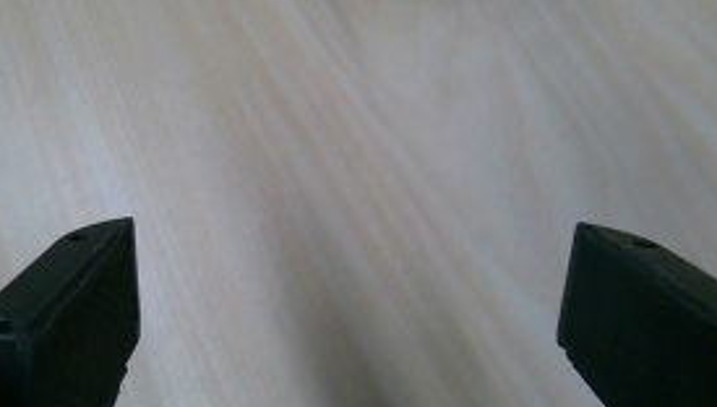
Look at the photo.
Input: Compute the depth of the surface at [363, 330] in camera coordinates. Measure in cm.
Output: The depth is 14.7 cm.
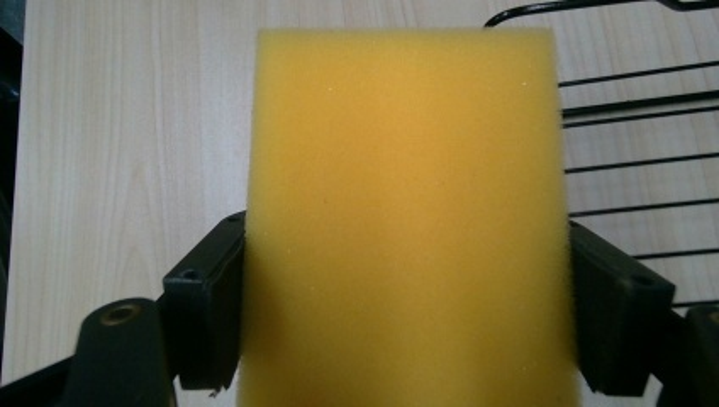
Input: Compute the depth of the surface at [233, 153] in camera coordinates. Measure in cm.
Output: The depth is 19.3 cm.
